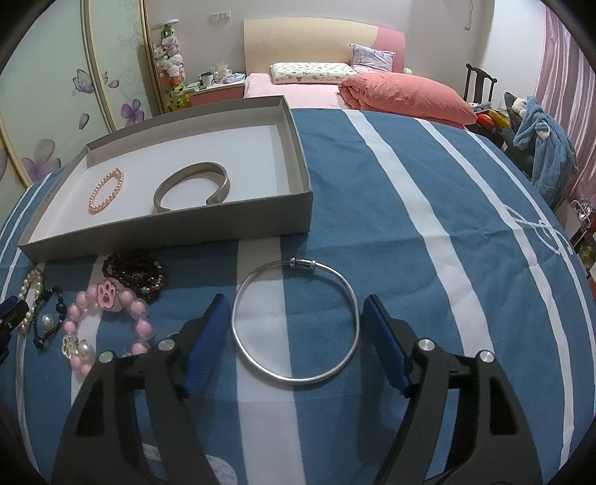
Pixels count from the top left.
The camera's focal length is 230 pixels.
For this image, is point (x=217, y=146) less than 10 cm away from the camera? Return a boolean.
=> False
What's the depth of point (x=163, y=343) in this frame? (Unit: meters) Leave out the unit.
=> 0.069
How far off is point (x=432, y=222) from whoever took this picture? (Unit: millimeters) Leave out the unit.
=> 161
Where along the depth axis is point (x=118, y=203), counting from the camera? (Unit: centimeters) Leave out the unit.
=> 17.4
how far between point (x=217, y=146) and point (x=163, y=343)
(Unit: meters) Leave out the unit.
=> 0.217
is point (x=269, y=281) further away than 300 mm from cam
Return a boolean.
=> False
